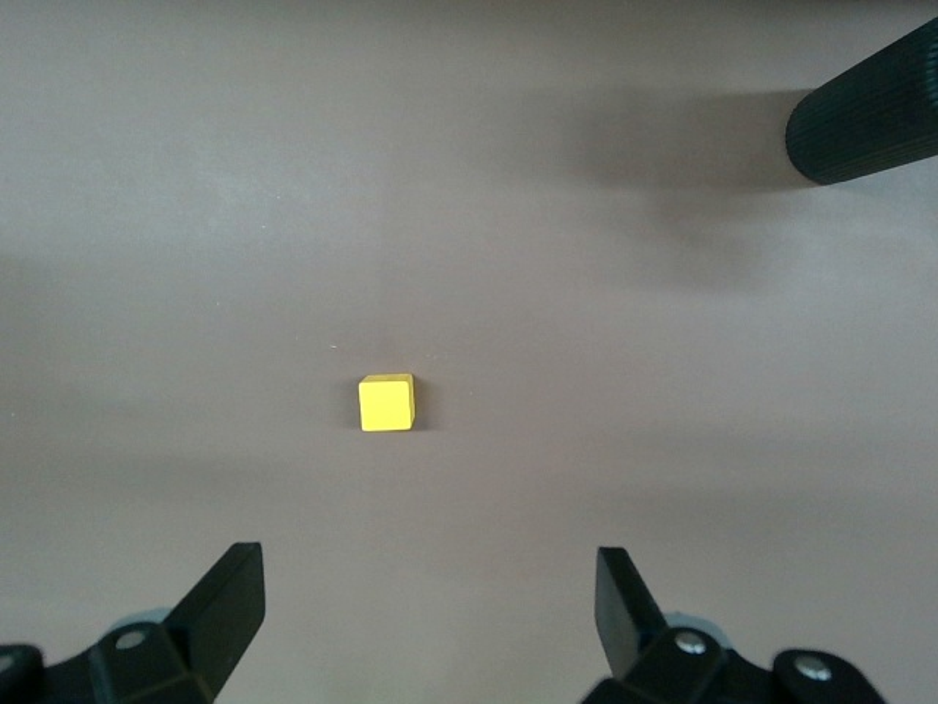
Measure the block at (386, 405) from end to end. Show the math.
Real size ~ 5.5 cm
Edge pixels: (386, 374), (386, 430)
Size in the image = 430 - 374 = 56 px
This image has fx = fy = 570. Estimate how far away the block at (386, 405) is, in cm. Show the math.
Depth = focal length * real size / size in the image = 570 * 5.5 / 56 = 56.0 cm
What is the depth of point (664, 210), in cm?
58.1
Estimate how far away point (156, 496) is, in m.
0.634
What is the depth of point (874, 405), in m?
0.600
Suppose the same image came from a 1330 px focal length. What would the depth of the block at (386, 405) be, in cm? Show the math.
Depth = focal length * real size / size in the image = 1330 * 5.5 / 56 = 130.6 cm
